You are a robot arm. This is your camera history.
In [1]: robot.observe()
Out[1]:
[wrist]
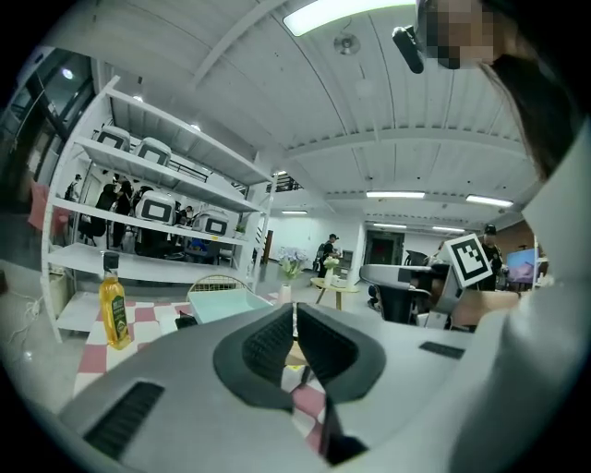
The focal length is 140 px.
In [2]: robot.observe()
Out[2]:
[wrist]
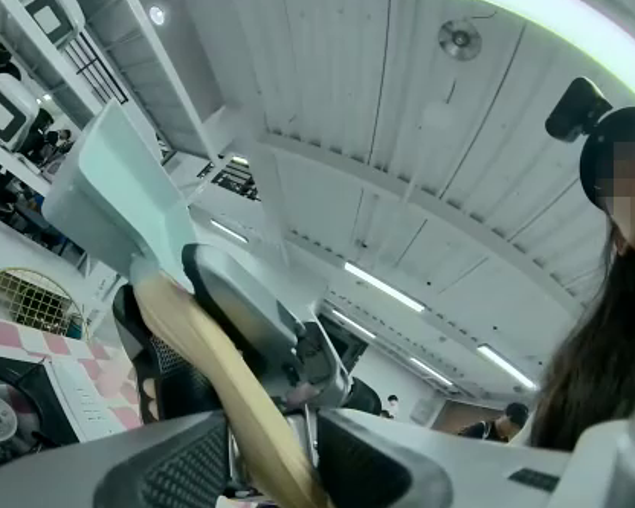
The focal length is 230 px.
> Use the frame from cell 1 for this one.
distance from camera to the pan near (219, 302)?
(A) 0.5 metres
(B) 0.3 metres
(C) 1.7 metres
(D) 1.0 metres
B
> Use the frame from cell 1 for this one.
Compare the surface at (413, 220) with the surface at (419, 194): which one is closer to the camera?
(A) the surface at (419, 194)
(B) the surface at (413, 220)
A
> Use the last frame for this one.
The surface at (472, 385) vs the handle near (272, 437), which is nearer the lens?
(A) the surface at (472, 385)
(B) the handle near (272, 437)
B
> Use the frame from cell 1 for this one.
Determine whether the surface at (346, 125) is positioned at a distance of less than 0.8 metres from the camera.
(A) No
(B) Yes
A
